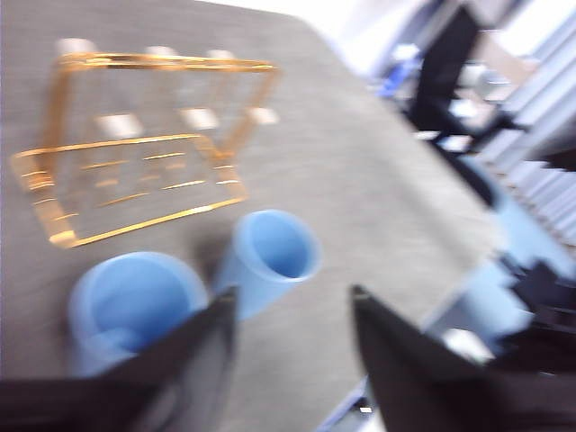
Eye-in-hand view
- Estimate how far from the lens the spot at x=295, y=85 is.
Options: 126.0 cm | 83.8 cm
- 83.8 cm
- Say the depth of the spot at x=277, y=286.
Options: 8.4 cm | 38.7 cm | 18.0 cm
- 38.7 cm
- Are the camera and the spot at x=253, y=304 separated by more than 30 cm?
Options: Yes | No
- Yes
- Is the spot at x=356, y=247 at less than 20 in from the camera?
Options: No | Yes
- No
